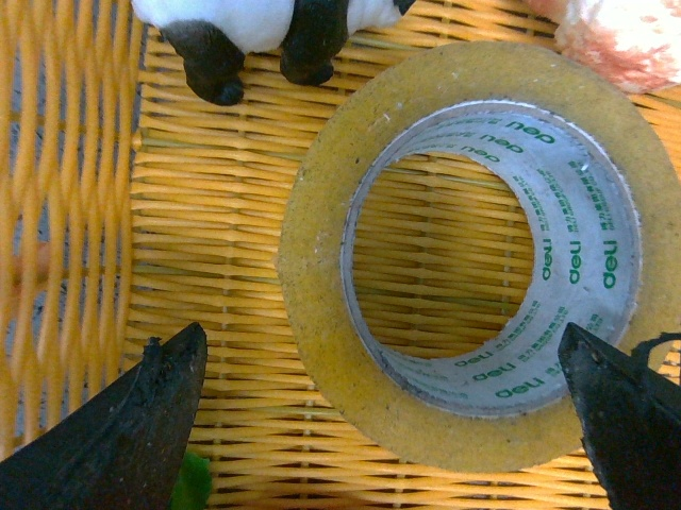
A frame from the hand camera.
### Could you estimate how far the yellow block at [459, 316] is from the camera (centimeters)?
I can't see the yellow block here.

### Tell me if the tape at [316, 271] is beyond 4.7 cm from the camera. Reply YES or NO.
YES

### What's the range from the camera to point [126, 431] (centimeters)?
Roughly 6.8 cm from the viewpoint.

